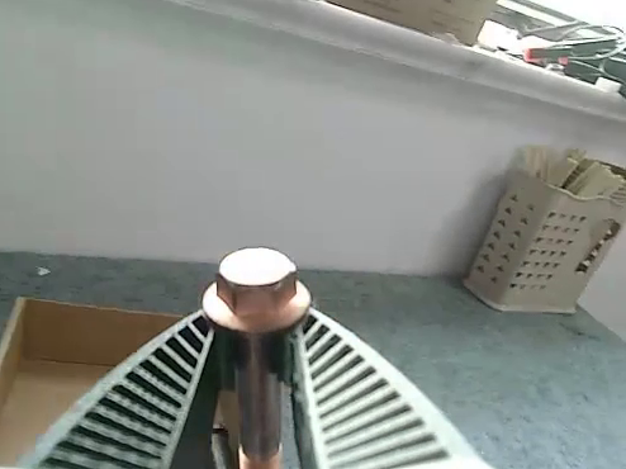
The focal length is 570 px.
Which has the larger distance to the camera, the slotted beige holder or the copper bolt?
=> slotted beige holder
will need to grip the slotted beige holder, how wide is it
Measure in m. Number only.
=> 0.133
